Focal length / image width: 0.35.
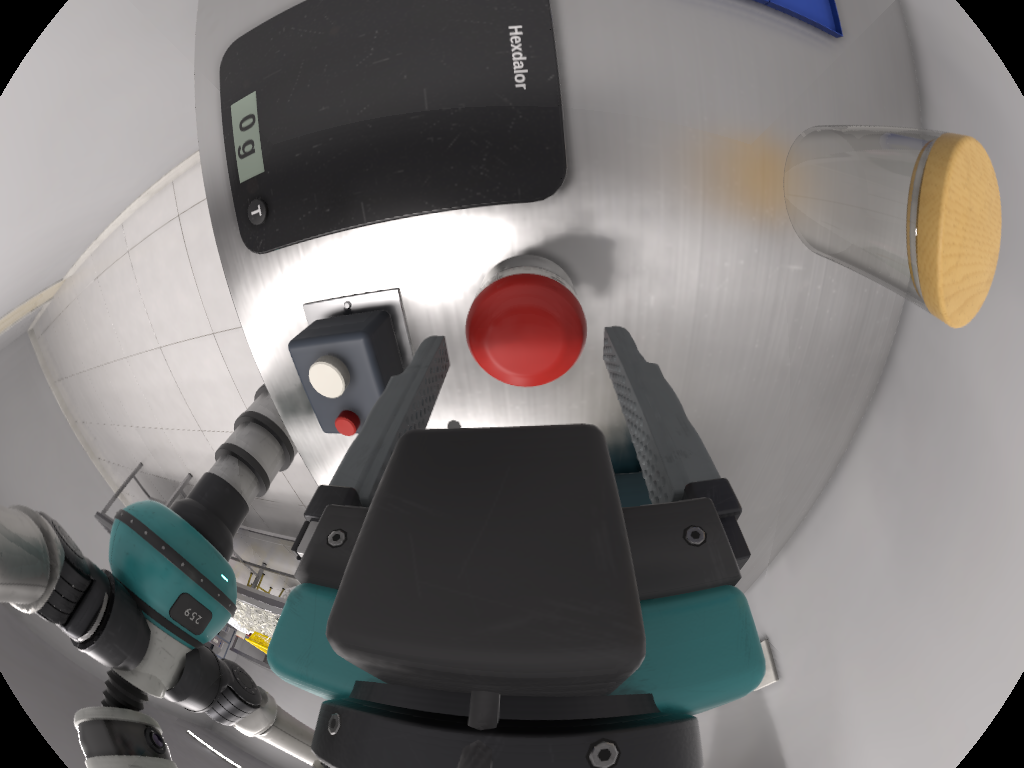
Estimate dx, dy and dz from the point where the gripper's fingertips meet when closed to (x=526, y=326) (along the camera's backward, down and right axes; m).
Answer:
(0.003, -0.009, 0.001)

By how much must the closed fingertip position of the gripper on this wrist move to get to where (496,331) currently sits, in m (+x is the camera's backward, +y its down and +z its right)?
(0.001, -0.007, -0.014)

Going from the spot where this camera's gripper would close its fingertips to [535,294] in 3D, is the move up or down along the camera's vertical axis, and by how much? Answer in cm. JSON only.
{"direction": "up", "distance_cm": 2.3}

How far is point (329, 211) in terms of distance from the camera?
17.5 cm

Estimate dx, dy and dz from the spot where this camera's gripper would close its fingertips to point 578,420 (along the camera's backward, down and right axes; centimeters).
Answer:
(-10.3, 4.6, 4.5)

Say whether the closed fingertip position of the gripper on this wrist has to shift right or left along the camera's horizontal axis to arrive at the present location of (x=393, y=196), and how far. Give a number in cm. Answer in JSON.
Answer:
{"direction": "left", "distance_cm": 7.2}

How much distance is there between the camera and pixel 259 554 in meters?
2.484

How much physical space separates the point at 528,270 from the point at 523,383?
2.28 inches

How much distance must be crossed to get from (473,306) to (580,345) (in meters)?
0.056

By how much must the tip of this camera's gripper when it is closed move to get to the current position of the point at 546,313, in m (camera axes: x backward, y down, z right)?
(0.007, -0.014, 0.010)

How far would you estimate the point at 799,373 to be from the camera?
0.773 ft

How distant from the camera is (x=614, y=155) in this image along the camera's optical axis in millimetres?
169

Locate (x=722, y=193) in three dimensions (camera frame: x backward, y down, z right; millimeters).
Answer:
(-172, -120, 132)

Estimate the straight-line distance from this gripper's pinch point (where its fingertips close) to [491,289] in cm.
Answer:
3.1

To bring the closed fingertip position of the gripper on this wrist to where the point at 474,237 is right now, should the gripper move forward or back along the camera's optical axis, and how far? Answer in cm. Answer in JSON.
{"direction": "forward", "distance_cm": 3.3}

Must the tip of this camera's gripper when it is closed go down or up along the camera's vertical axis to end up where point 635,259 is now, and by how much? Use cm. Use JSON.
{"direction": "up", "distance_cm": 5.9}

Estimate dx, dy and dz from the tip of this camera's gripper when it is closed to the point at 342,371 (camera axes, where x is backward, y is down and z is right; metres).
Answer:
(-0.026, 0.011, -0.107)

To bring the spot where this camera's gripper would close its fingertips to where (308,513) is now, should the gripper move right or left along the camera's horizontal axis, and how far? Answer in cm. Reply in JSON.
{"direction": "left", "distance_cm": 5.6}

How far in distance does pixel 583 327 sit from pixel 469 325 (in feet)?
0.183

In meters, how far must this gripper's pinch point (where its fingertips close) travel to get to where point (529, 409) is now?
0.106
